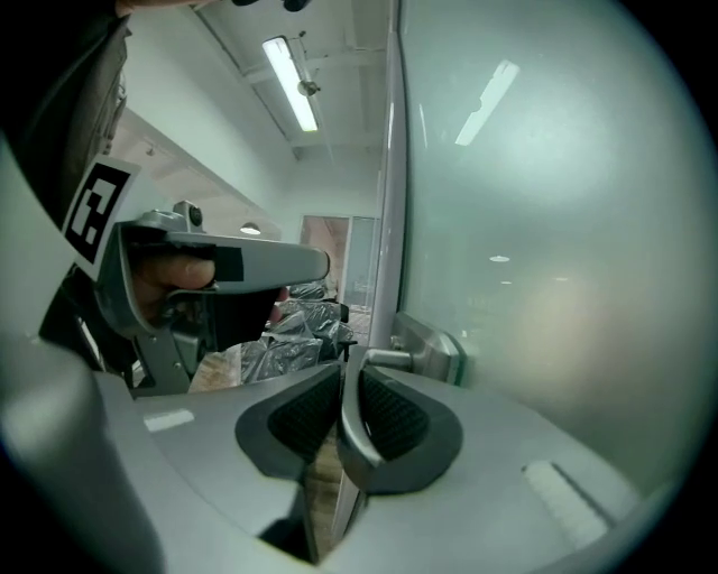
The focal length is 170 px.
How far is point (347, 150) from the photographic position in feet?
9.750

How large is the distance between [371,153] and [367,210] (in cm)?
131.8

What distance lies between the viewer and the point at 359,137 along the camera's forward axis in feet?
8.320

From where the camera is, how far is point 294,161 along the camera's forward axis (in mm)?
3081

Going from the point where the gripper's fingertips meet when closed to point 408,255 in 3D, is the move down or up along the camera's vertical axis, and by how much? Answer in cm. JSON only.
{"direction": "up", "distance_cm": 10.0}

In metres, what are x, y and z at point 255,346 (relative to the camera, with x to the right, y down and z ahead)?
(-0.788, 0.490, 1.184)

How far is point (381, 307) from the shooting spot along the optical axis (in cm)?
26.8

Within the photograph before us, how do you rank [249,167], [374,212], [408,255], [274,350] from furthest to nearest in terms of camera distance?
[374,212]
[249,167]
[274,350]
[408,255]

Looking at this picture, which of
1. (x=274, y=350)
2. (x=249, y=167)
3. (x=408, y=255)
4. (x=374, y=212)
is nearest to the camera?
(x=408, y=255)

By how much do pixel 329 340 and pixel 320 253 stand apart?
1452 millimetres

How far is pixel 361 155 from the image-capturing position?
2.957 metres

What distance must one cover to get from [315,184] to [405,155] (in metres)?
3.409

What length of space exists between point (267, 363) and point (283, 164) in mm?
3460

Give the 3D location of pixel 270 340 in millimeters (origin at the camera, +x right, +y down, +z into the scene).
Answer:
(-664, 438, 1226)

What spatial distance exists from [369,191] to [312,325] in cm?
268.8

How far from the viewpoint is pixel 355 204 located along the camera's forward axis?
2987 millimetres

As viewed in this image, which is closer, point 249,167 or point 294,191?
point 249,167

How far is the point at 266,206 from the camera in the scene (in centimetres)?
267.4

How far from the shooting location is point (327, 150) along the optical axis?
3009mm

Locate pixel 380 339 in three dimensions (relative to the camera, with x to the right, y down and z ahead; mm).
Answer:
(41, 88, 266)

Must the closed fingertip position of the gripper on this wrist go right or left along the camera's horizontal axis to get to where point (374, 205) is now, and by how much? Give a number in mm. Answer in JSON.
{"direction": "right", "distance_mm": 353}

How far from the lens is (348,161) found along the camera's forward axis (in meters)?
2.987

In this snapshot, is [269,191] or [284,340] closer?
[284,340]

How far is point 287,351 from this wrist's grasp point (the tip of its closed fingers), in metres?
1.255

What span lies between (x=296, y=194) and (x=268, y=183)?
0.634 m

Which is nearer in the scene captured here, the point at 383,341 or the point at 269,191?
the point at 383,341

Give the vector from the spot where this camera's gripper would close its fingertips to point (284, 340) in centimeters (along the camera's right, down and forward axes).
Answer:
(-53.8, 37.4, 111.1)
